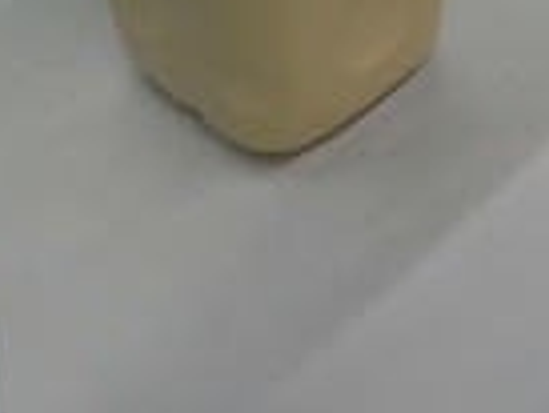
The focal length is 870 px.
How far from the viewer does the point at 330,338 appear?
0.733ft

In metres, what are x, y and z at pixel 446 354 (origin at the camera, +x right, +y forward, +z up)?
(0.044, 0.217, -0.038)

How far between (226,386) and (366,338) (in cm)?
3.8

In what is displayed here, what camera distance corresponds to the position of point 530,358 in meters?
0.214

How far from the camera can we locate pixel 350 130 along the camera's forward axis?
0.267 meters

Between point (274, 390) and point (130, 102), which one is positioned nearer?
point (274, 390)

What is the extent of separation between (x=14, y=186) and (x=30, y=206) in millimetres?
10

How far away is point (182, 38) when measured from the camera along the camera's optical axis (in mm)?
241

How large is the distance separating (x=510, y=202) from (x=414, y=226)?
0.095ft

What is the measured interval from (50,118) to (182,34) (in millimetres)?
64

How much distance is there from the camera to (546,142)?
0.845 feet

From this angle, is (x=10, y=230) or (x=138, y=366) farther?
(x=10, y=230)

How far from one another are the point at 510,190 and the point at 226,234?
0.083 m

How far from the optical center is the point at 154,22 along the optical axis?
9.83 inches

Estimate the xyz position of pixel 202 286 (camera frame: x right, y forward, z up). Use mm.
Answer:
(-19, 237, -22)

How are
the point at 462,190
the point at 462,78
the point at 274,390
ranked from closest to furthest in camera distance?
the point at 274,390, the point at 462,190, the point at 462,78

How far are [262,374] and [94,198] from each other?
0.078 metres

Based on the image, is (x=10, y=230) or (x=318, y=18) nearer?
(x=318, y=18)

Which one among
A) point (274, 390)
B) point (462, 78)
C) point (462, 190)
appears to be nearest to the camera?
point (274, 390)

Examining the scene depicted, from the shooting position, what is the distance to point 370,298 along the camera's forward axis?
0.754ft

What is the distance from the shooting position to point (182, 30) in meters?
0.238

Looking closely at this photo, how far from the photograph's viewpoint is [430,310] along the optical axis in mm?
226

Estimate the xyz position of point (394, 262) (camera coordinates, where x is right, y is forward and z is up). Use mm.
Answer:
(33, 236, -15)
